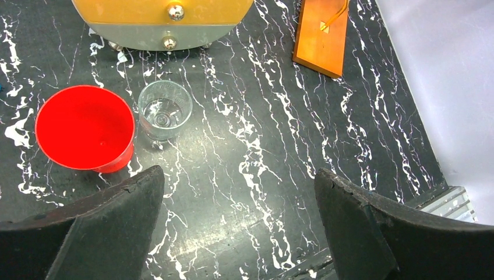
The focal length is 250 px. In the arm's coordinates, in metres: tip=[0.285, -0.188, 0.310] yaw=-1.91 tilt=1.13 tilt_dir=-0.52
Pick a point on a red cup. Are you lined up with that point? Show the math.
Red cup: pixel (84, 125)
Where the gripper would land if lowered straight down: (176, 188)
Offset right in the image ≈ -0.125 m
Offset up in the image ≈ 0.069 m
Image right, in the arm's axes = (cos(yaw), sin(yaw)) = (cos(-1.91), sin(-1.91)) = (-0.333, -0.943)
Image up, in the arm's axes = (-sin(yaw), cos(yaw)) = (0.943, -0.333)
Move = offset right · image right + offset up · image up = -0.125 · (-0.333, -0.943) + 0.069 · (0.943, -0.333) = (0.107, 0.095) m
New position = tip + move = (0.285, -0.188) + (0.107, 0.095) = (0.392, -0.093) m
Length of the move = √(0.107² + 0.095²) = 0.143 m
Lined up (within 0.02 m)? 0.143 ≥ 0.02, so no
